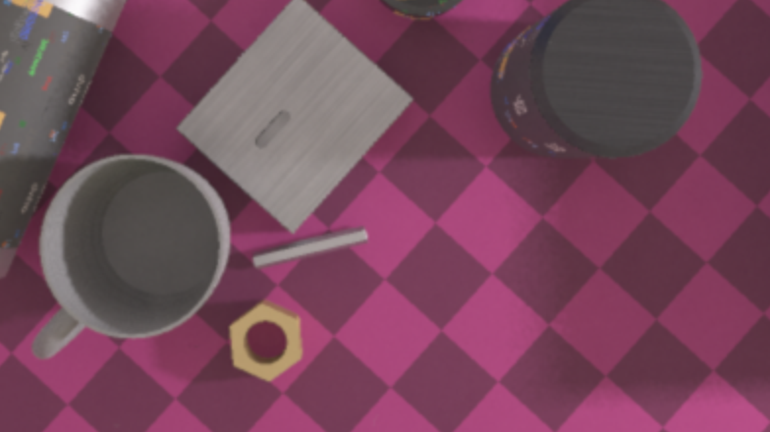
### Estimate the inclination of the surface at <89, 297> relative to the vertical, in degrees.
about 4 deg

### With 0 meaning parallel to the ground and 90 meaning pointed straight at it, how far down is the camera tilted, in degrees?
about 86 deg

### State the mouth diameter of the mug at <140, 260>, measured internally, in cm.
about 7.3 cm

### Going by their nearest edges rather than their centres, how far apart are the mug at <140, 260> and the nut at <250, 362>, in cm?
about 2.1 cm

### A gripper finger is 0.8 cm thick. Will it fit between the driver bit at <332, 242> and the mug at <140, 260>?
yes

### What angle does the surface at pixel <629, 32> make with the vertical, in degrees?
about 90 deg

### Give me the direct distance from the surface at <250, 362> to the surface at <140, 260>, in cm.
about 7.4 cm

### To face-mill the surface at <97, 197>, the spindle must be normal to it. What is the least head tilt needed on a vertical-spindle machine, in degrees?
about 83 deg

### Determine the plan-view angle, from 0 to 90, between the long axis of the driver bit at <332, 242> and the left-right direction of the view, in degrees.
about 14 deg

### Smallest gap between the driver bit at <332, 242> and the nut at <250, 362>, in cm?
about 1.5 cm

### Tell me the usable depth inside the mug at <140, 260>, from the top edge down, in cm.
about 7.8 cm

